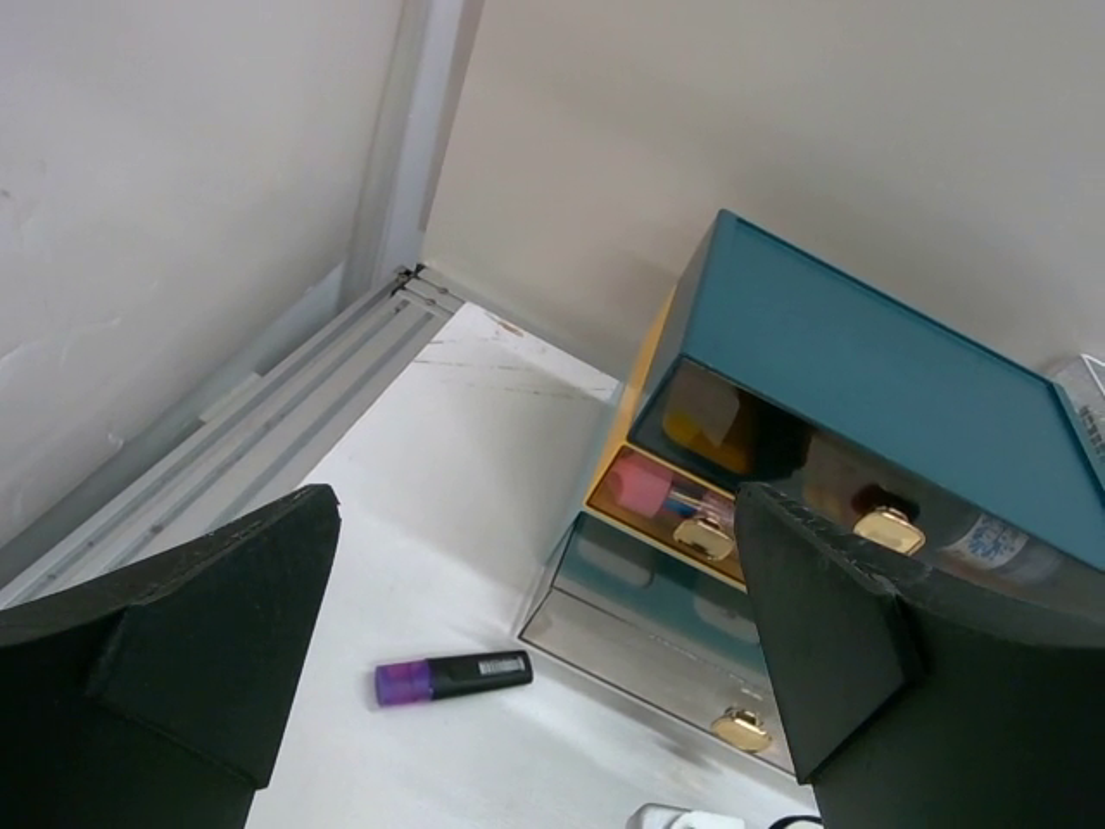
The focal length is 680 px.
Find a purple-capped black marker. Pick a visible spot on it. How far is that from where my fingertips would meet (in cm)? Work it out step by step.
Where the fingertips would meet: pixel (530, 498), depth ≈ 14.9 cm
Purple-capped black marker: pixel (453, 676), depth ≈ 43.5 cm
Ahead = object depth − fingertip depth = 43.5 − 14.9 = 28.6 cm
Right of the fingertips ≈ -6.1 cm
Down from the fingertips ≈ 14.6 cm
Total distance = √(ahead² + right² + down²) = √(28.6² + (-6.1)² + 14.6²) = 32.7 cm
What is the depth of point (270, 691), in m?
0.11
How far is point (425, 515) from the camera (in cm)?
53.1
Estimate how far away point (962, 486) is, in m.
0.40
